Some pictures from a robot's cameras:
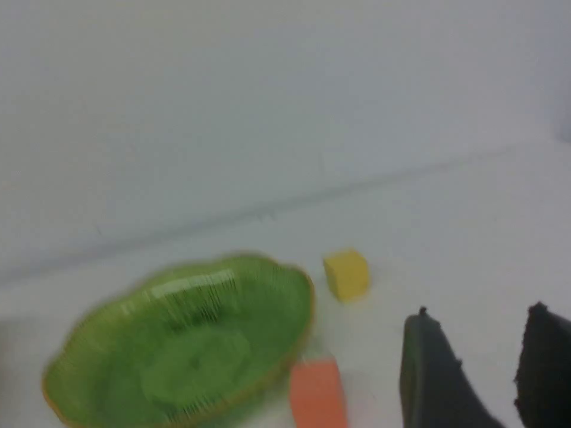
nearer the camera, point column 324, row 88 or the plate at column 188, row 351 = plate at column 188, row 351
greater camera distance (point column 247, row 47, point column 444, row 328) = point column 247, row 47
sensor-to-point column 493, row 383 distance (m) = 0.400
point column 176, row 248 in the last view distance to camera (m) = 0.778
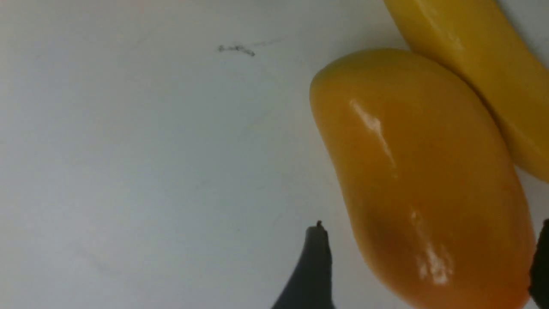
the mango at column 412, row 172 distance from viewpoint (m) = 0.138
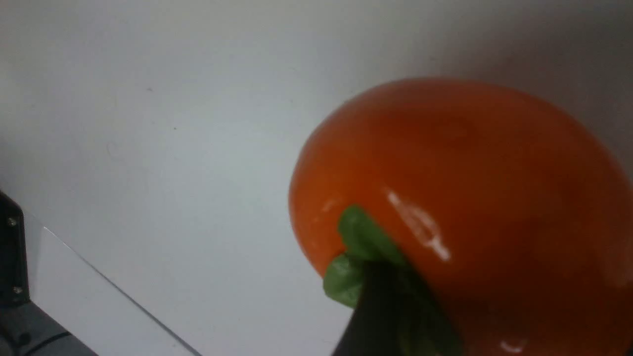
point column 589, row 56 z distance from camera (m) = 0.124
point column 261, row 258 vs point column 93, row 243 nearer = point column 261, row 258
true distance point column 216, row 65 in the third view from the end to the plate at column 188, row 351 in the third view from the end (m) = 0.390
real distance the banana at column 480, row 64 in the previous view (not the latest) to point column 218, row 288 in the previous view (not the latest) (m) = 0.159
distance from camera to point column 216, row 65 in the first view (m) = 0.723
